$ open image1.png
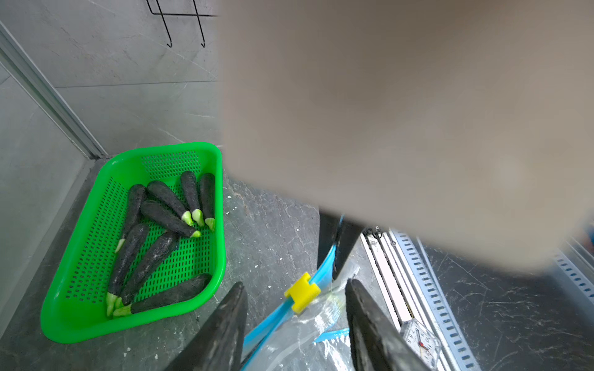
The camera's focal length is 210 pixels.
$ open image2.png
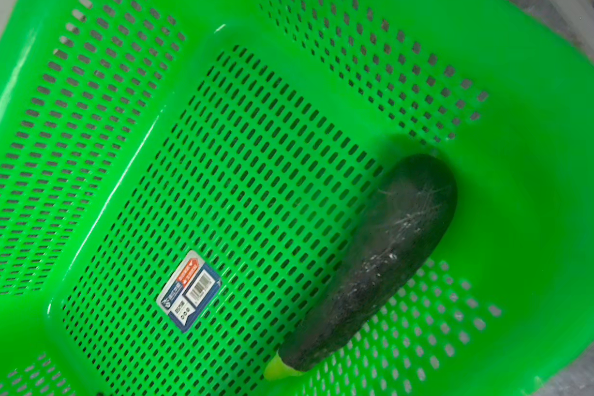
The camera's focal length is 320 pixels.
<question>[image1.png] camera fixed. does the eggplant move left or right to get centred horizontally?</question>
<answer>Right</answer>
